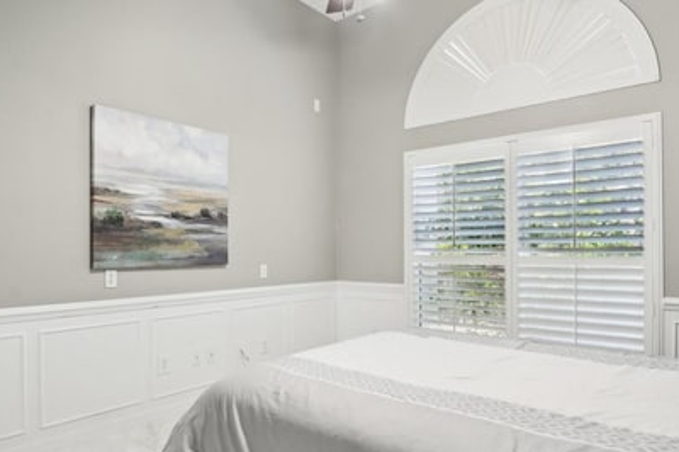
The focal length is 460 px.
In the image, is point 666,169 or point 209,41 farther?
point 209,41

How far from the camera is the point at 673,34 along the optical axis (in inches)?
116

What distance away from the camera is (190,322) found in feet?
11.0

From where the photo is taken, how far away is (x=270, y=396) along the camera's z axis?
1.62 m

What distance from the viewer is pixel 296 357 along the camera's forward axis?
2.06 meters

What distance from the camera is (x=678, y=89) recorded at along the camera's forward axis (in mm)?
2914

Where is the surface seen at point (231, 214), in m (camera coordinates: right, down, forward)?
(-0.85, -0.08, 3.67)

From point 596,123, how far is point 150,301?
127 inches

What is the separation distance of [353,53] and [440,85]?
109 cm

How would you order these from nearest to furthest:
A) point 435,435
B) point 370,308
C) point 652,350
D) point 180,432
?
point 435,435
point 180,432
point 652,350
point 370,308

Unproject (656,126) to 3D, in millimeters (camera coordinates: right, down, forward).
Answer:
(1969, -607, 2956)

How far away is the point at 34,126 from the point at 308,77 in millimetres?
2429

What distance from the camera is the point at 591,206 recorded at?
10.3ft

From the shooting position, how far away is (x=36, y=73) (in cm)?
267

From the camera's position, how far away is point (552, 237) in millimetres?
3268

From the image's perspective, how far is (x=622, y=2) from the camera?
123 inches

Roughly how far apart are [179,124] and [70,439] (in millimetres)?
2142

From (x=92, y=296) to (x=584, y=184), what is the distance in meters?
3.28

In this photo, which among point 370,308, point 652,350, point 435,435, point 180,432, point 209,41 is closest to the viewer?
point 435,435

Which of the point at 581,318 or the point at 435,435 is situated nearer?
the point at 435,435

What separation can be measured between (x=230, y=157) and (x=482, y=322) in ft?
7.79

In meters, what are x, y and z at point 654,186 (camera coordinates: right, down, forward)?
(1.96, -0.24, 2.94)

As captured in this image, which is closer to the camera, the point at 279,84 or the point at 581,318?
the point at 581,318
